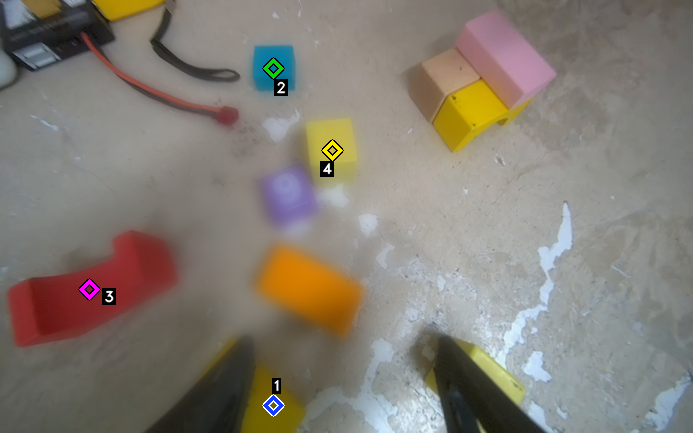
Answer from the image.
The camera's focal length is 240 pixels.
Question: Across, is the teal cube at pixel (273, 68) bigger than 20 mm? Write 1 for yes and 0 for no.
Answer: 1

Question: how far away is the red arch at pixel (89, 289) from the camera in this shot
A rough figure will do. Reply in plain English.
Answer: The camera is 136 mm from the red arch at pixel (89, 289).

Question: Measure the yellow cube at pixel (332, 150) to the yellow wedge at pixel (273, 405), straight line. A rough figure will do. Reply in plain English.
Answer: I get 130 mm.

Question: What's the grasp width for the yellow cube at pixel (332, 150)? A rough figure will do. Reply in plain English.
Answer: My estimate is 29 mm.

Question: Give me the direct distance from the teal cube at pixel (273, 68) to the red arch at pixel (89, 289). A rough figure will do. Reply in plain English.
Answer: Close to 175 mm.

